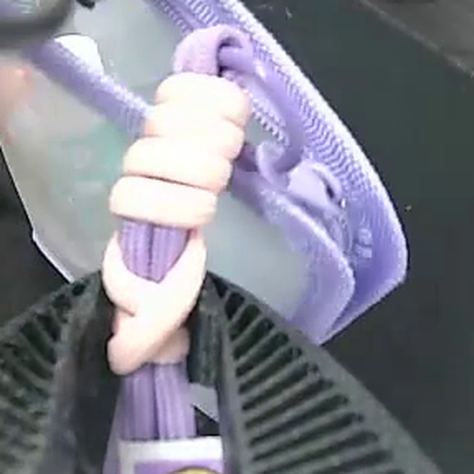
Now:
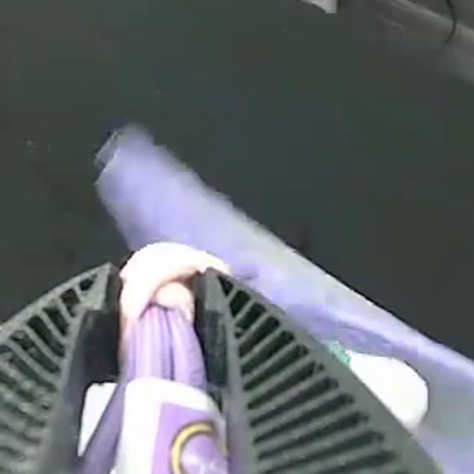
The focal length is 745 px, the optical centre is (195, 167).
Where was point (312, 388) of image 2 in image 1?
on the gripper
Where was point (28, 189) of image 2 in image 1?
out of view
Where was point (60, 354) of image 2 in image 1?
on the gripper
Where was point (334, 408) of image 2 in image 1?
on the gripper
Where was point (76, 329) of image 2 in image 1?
on the gripper
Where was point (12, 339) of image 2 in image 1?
on the gripper
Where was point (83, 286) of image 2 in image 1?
on the gripper
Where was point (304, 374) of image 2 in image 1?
on the gripper
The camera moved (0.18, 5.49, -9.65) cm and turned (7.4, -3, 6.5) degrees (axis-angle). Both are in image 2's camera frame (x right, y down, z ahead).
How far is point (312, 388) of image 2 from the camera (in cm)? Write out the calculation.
Match in image 1: it moves with the camera, so can't triangulate
Estimated depth ~ 10.0 cm
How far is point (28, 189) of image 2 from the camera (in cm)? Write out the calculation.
Match in image 1: out of view, so can't triangulate
Estimated depth ~ 42.7 cm
